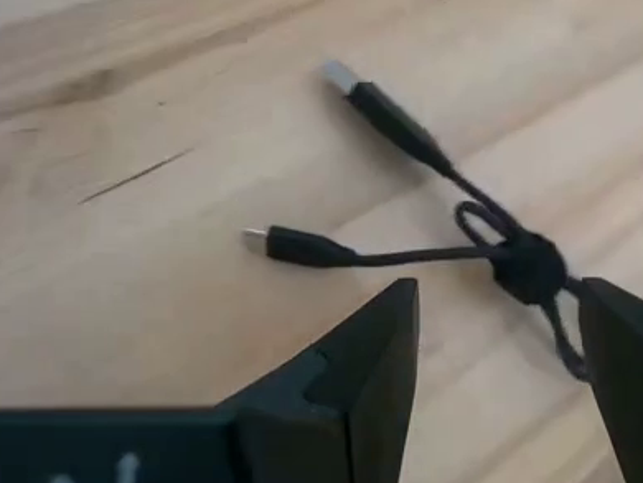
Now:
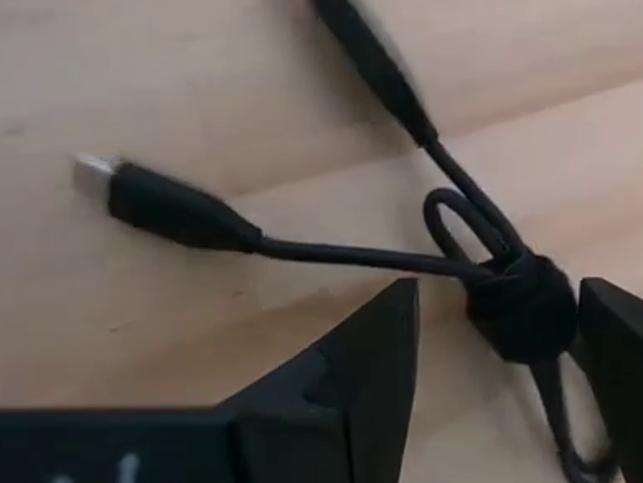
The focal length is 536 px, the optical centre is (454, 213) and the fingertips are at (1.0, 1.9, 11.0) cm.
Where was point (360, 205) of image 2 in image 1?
[411, 220]
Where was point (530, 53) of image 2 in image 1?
[501, 92]
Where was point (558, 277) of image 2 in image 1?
[549, 246]
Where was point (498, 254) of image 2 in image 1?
[509, 237]
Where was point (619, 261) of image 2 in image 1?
[590, 221]
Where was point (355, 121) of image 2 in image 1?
[396, 167]
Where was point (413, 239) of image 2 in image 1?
[451, 238]
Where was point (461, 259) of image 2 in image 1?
[485, 244]
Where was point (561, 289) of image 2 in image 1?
[552, 253]
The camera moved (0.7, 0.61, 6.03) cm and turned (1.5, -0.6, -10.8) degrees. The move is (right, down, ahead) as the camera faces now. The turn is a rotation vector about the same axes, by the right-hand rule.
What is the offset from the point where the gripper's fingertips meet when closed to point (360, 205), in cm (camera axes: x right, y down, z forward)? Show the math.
Match in image 1: (411, 220)
Lens distortion: small
Without the rotation = (411, 220) rotated by (-1.5, 0.6, 10.8) degrees = (415, 226)
Disparity in x = 415 - 360 = 55 px
Pixels from centre = 415 - 454 = -39 px
Depth = (focal length · move right - pixels from centre · move ahead) / disparity = (536 · 0.7 - (-39) · 6.03) / 55 = (375.2 - (-235.17)) / 55 = 610.37 / 55 = 11.1 cm
Right of the camera = (x - centre x) · depth / focal length = (360 - 454) · 11.1 / 536 = -1.9 cm
Down from the camera = (y - centre y) · depth / focal length = (205 - 213) · 11.1 / 536 = -0.2 cm
Offset = (right, down, depth) - fingertips = (-1.9, -0.2, 11.1) - (1.0, 1.9, 11.0) = (-2.9, -2.1, 0.1) cm
Between the fingers? no
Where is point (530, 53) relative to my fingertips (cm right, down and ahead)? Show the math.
Match in image 1: (501, 92)
Lens distortion: small
Without the rotation = (501, 92) rotated by (-1.5, 0.6, 10.8) degrees = (527, 118)
Disparity in y = 118 - 53 = 65 px
Pixels from centre = 118 - 213 = -95 px
Depth = (focal length · move down - pixels from centre · move ahead) / disparity = (536 · 0.61 - (-95) · 6.03) / 65 = (326.96 - (-572.85)) / 65 = 899.81 / 65 = 13.8 cm
Right of the camera = (x - centre x) · depth / focal length = (530 - 454) · 13.8 / 536 = 2.0 cm
Down from the camera = (y - centre y) · depth / focal length = (53 - 213) · 13.8 / 536 = -4.1 cm
Offset = (right, down, depth) - fingertips = (2.0, -4.1, 13.8) - (1.0, 1.9, 11.0) = (1.0, -6.0, 2.8) cm
Between the fingers? no
